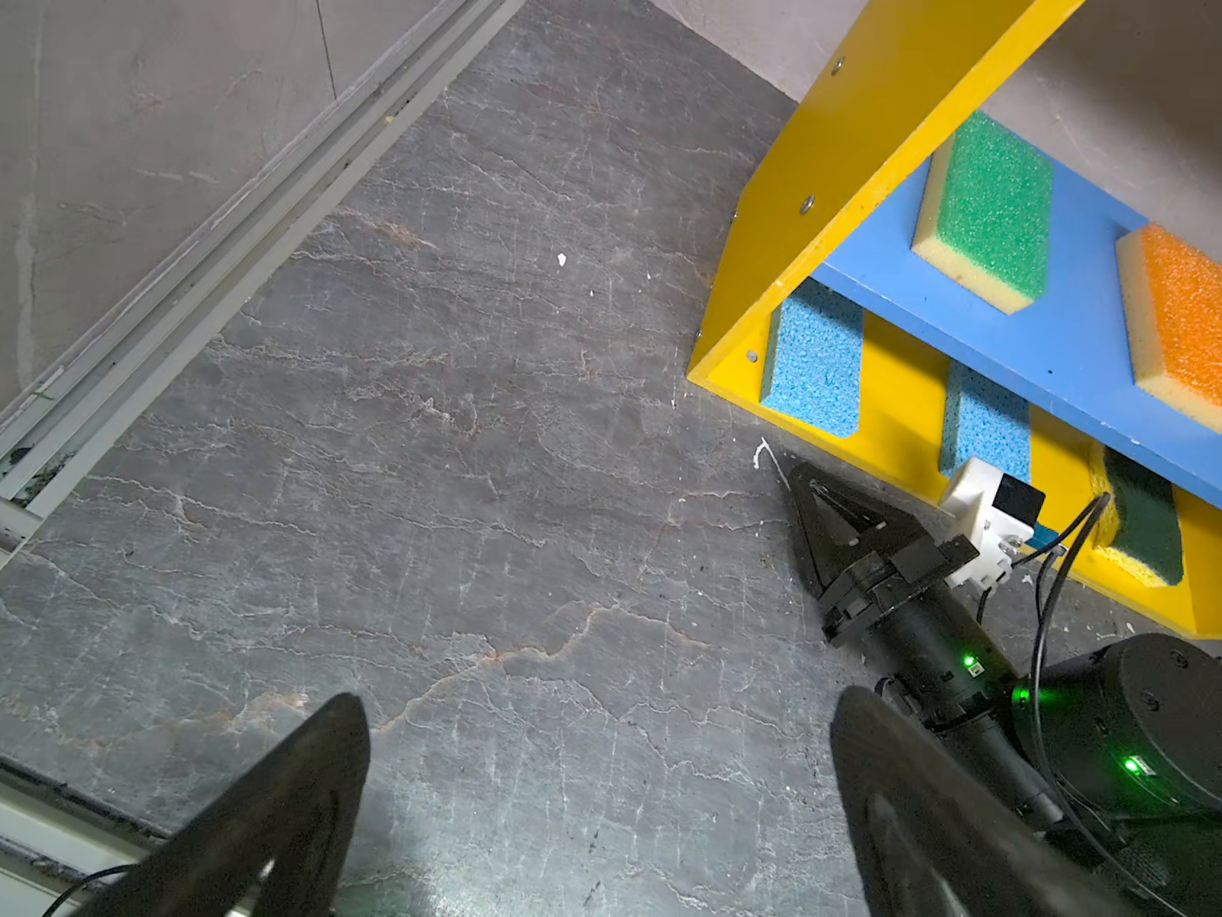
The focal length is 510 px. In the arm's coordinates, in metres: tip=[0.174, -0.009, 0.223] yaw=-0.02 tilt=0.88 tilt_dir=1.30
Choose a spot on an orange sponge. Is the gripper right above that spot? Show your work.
Orange sponge: pixel (1187, 332)
Spot straight below the gripper: (488, 682)
Error right in the image ≈ 0.380 m
Error up in the image ≈ 0.174 m
Image right, in the arm's axes = (cos(yaw), sin(yaw)) = (cos(-0.02), sin(-0.02)) = (1.000, -0.020)
Image up, in the arm's axes = (-sin(yaw), cos(yaw)) = (0.020, 1.000)
Move = error right × image right + error up × image up = 0.380 × (1.000, -0.020) + 0.174 × (0.020, 1.000) = (0.383, 0.166) m
Target = tip + move = (0.174, -0.009) + (0.383, 0.166) = (0.557, 0.157) m
Distance to move = √(0.383² + 0.166²) = 0.417 m
Lined up (within 0.02 m)? 0.417 ≥ 0.02, so no
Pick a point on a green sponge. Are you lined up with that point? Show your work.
Green sponge: pixel (988, 189)
Spot straight below the gripper: (488, 682)
Error right in the image ≈ 0.250 m
Error up in the image ≈ 0.242 m
Image right, in the arm's axes = (cos(yaw), sin(yaw)) = (cos(-0.02), sin(-0.02)) = (1.000, -0.020)
Image up, in the arm's axes = (-sin(yaw), cos(yaw)) = (0.020, 1.000)
Move = error right × image right + error up × image up = 0.250 × (1.000, -0.020) + 0.242 × (0.020, 1.000) = (0.255, 0.237) m
Target = tip + move = (0.174, -0.009) + (0.255, 0.237) = (0.429, 0.228) m
Distance to move = √(0.255² + 0.237²) = 0.348 m
Lined up (within 0.02 m)? 0.348 ≥ 0.02, so no
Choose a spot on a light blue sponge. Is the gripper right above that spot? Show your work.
Light blue sponge: pixel (815, 348)
Spot straight below the gripper: (488, 682)
Error right in the image ≈ 0.232 m
Error up in the image ≈ 0.219 m
Image right, in the arm's axes = (cos(yaw), sin(yaw)) = (cos(-0.02), sin(-0.02)) = (1.000, -0.020)
Image up, in the arm's axes = (-sin(yaw), cos(yaw)) = (0.020, 1.000)
Move = error right × image right + error up × image up = 0.232 × (1.000, -0.020) + 0.219 × (0.020, 1.000) = (0.236, 0.214) m
Target = tip + move = (0.174, -0.009) + (0.236, 0.214) = (0.410, 0.205) m
Distance to move = √(0.236² + 0.214²) = 0.319 m
Lined up (within 0.02 m)? 0.319 ≥ 0.02, so no
